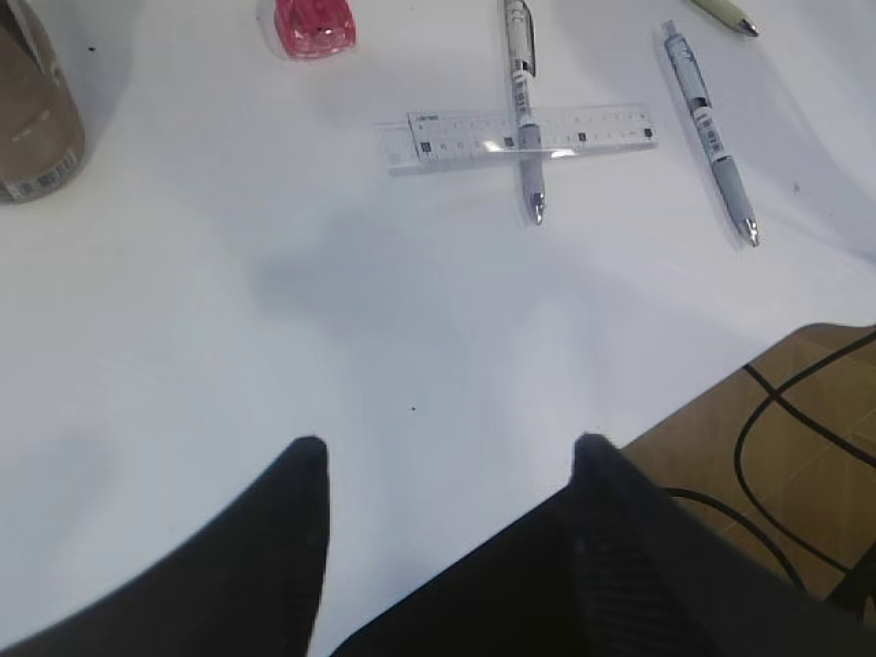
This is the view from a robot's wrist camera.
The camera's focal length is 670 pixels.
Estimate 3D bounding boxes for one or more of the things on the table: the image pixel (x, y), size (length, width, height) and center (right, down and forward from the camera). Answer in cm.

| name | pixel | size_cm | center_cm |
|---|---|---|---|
| clear plastic ruler | [427, 141] | [16.4, 3.1, 1.7] | [5.2, -10.7, 36.6] |

